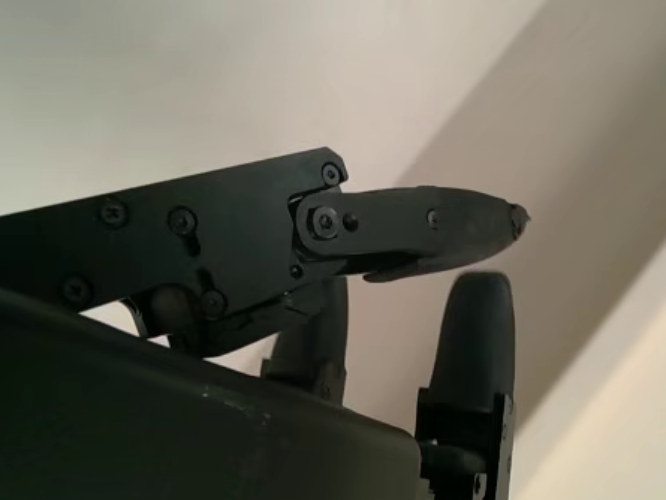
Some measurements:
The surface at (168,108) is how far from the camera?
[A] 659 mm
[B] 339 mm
[B] 339 mm

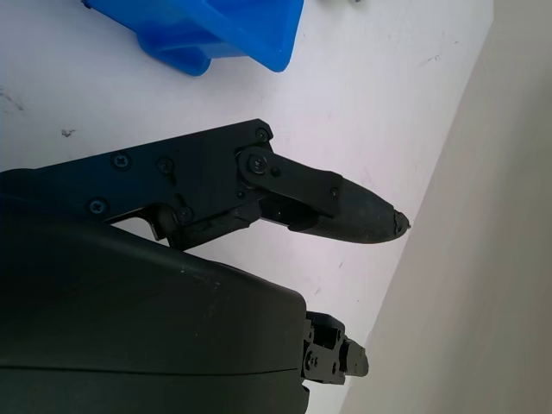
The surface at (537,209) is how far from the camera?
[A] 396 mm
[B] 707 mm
[B] 707 mm

